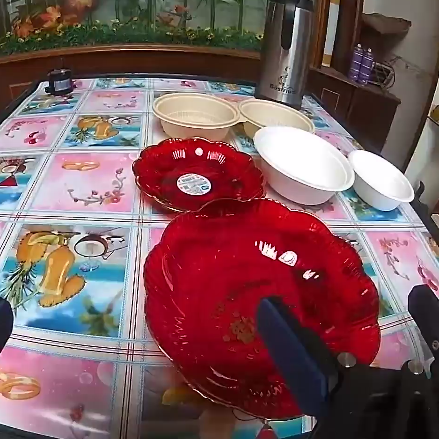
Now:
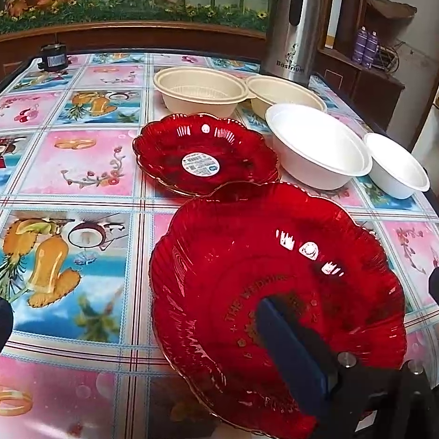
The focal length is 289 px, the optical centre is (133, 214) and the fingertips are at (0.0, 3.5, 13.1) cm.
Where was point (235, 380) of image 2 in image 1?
[222, 372]
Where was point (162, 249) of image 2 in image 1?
[155, 258]
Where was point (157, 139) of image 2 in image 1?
[155, 162]
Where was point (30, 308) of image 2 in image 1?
[40, 308]
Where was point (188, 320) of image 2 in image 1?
[178, 319]
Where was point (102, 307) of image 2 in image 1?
[104, 307]
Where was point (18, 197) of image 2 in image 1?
[30, 212]
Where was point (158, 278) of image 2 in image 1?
[150, 283]
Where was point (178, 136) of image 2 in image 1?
[174, 159]
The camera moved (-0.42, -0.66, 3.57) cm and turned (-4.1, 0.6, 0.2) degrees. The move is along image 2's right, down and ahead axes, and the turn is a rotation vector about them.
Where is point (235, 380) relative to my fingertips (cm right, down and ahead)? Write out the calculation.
Same point in image 1: (222, 372)
Lens distortion: too large to triangulate
Estimated depth ≈ 15.7 cm
Right of the camera ≈ 6.7 cm
Down from the camera ≈ 10.9 cm
From the fingertips = (right, down, depth) − fingertips = (6.7, 10.9, 15.7) − (0.0, 3.5, 13.1) = (6.7, 7.4, 2.6) cm
Would the fingertips close on that exact spot? no
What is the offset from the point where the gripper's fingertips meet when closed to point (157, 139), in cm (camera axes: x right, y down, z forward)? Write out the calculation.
Same point in image 1: (155, 162)
Lens distortion: small
With the camera's turn undone = (155, 162) rotated by (4.1, -0.6, -0.2) degrees = (152, 140)
Shift in x = 152 − 157 = -5 px, too small to triangulate
Estimated depth ≈ 32.8 cm
Right of the camera ≈ 2.9 cm
Down from the camera ≈ -8.7 cm
From the fingertips = (right, down, depth) − fingertips = (2.9, -8.7, 32.8) − (0.0, 3.5, 13.1) = (2.9, -12.2, 19.7) cm
Would the fingertips close on that exact spot? no
